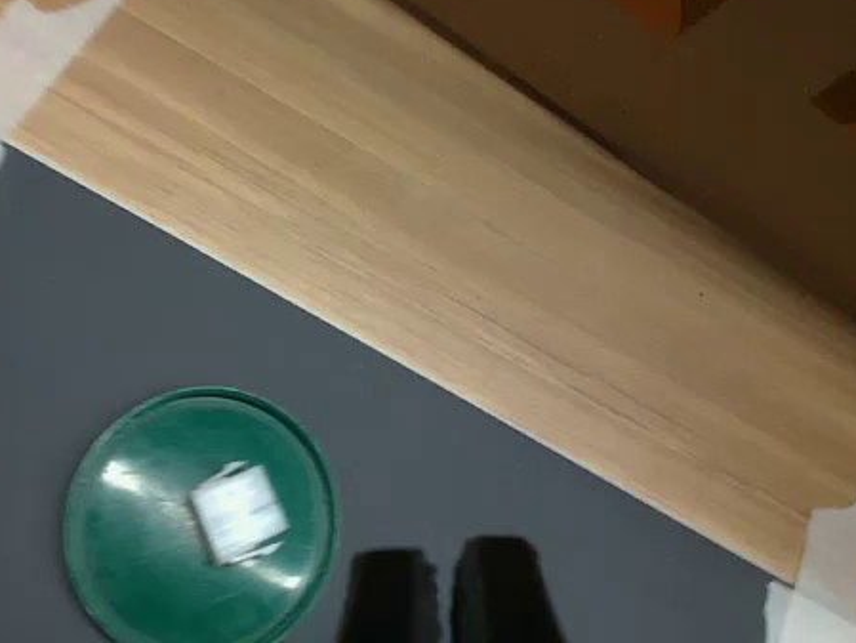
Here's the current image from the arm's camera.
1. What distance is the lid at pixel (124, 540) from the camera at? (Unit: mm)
382 millimeters.
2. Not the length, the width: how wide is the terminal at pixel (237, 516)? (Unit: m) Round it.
0.03 meters.
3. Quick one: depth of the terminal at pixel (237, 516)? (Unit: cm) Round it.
39 centimeters.
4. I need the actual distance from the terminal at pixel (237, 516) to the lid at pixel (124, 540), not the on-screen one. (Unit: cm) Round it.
4 centimeters.
